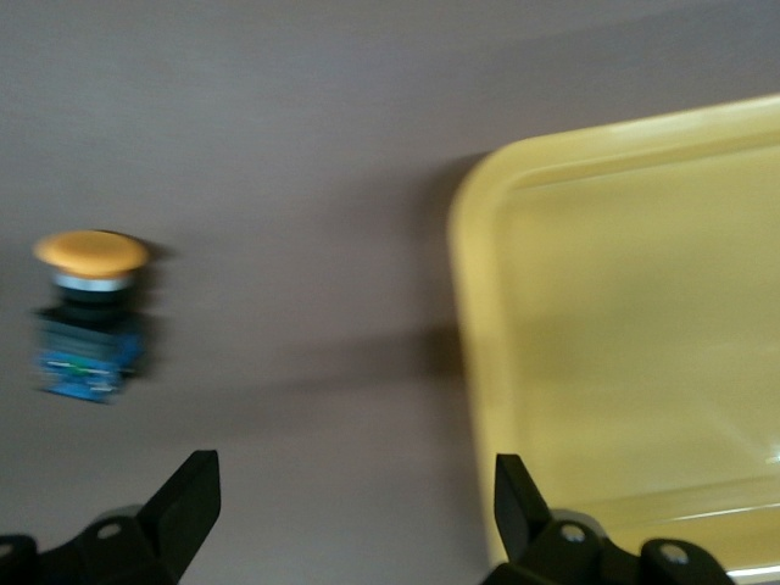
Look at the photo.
<question>Which direction, left or right, would the yellow cap at x=88, y=255 travel in this view if relocated to the gripper's other side?</question>
<answer>Right.</answer>
<question>To keep the yellow cap at x=88, y=255 in view, which half of the photo should you cover, the left or right?</question>
<answer>Right.</answer>
